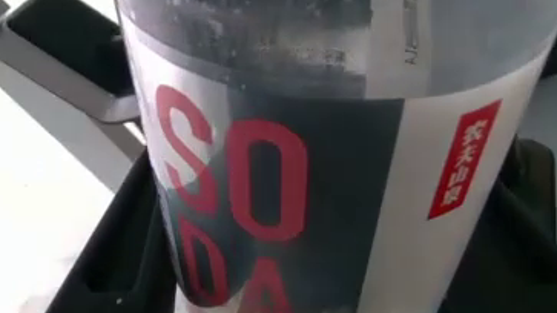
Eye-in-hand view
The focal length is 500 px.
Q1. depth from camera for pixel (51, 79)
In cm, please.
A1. 26.8 cm

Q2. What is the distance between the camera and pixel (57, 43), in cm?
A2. 27.0 cm

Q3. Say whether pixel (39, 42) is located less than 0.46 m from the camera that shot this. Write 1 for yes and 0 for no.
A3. 1

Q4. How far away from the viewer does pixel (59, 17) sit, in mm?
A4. 279 mm

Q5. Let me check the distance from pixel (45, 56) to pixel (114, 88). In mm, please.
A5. 40 mm

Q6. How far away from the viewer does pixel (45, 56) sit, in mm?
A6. 265 mm

